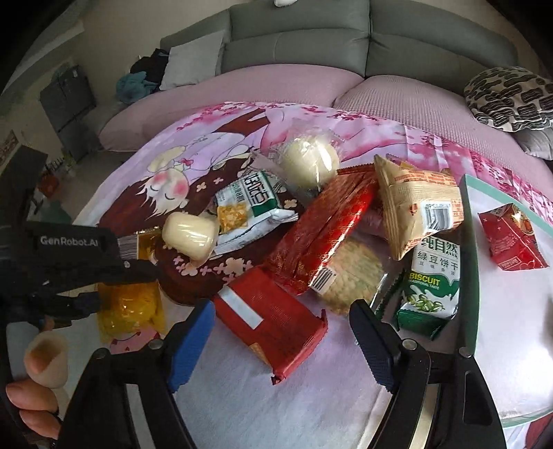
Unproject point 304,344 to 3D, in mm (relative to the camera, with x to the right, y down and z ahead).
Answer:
(14, 56, 108)

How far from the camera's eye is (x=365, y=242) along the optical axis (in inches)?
6.28

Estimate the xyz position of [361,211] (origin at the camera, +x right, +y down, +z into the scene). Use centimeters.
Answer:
(5.4, -2.1, 13.3)

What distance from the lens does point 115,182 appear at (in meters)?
0.276

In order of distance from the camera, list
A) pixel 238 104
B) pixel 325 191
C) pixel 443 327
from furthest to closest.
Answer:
pixel 238 104
pixel 325 191
pixel 443 327

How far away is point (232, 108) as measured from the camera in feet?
1.225

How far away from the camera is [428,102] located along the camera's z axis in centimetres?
32.5

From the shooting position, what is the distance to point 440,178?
0.121 metres

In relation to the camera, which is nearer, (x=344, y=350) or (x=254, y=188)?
(x=344, y=350)

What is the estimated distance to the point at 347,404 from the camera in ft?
0.325

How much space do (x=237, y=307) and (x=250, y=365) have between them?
0.042 metres

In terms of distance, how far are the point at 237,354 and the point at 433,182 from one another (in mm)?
178

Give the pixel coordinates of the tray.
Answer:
(472, 276)

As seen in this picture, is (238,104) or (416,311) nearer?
(416,311)

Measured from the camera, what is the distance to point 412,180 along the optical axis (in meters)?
0.109

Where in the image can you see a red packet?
[510, 238]

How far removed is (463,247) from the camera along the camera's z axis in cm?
12.4

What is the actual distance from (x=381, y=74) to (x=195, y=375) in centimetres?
103.8

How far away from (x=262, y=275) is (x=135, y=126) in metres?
1.063

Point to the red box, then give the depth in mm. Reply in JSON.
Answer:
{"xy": [273, 321], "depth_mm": 117}
